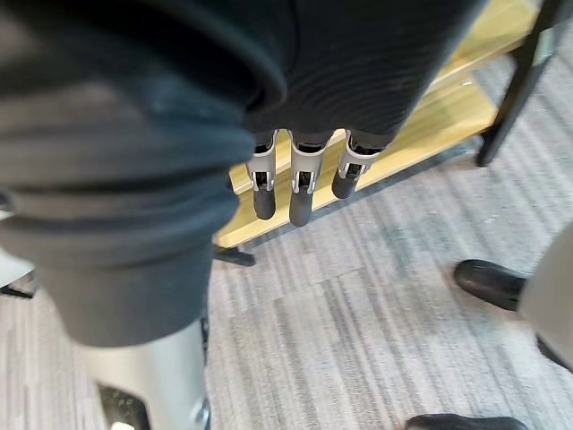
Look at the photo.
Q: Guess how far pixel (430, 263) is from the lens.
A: The depth is 533 mm.
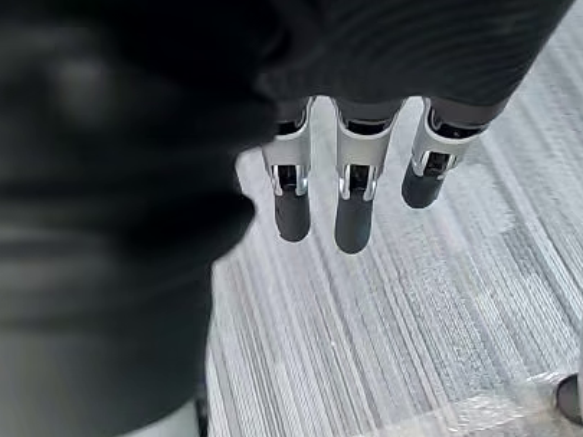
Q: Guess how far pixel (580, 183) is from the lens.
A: The depth is 523 mm.
